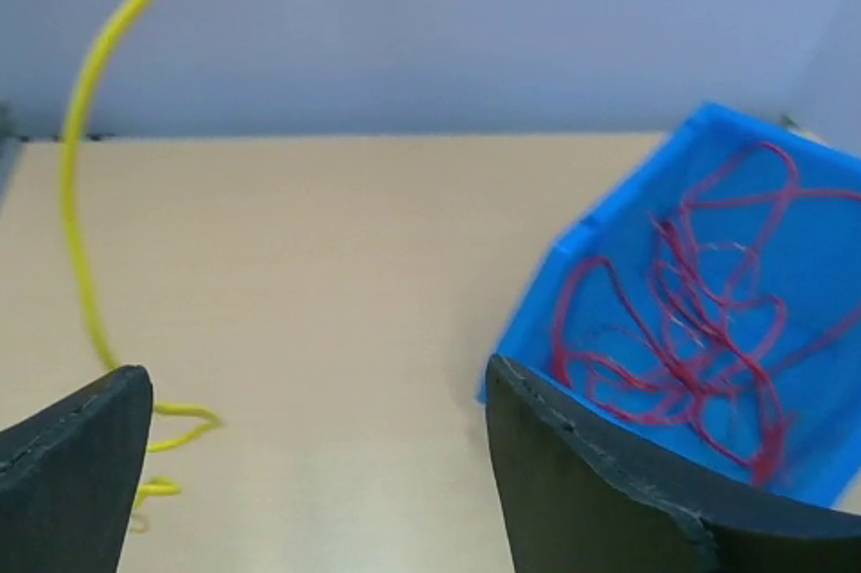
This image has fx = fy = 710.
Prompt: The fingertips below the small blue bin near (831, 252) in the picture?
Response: Yes.

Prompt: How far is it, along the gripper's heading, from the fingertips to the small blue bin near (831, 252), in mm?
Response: 207 mm ahead.

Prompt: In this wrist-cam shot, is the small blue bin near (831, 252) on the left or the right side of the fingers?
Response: Right, I think.

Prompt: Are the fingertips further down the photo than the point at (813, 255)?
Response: Yes.

